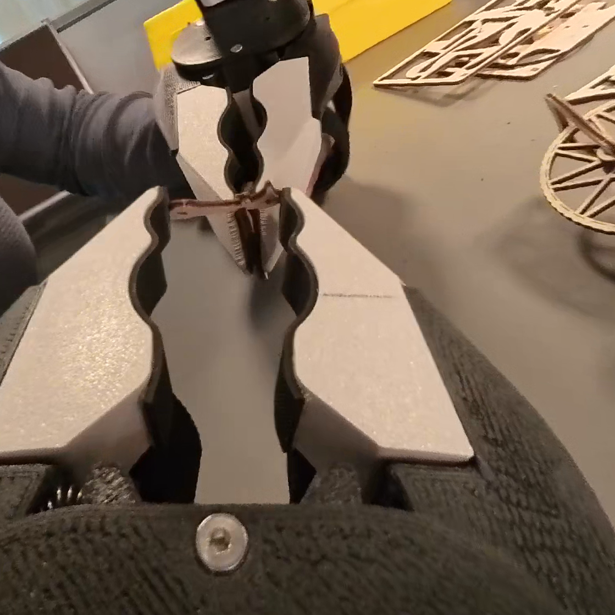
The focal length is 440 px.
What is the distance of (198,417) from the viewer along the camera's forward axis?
19.8 centimetres

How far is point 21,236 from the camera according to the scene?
26.1cm

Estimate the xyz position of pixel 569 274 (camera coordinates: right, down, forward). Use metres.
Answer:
(0.096, -0.016, 0.190)

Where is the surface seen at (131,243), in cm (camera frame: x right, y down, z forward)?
(-4.3, -1.6, 9.9)

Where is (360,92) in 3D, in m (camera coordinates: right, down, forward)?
(0.042, -0.184, 0.362)

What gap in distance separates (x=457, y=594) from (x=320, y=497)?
1.7 cm

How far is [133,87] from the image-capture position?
7.732 feet

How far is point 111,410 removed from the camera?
2.66 inches

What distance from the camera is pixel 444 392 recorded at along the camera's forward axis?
80mm

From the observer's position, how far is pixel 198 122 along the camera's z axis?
0.179m

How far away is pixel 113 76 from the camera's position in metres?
2.281

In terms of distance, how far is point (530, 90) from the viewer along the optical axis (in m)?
0.281

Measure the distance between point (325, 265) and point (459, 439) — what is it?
1.72 inches

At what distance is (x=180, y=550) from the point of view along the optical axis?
0.053m
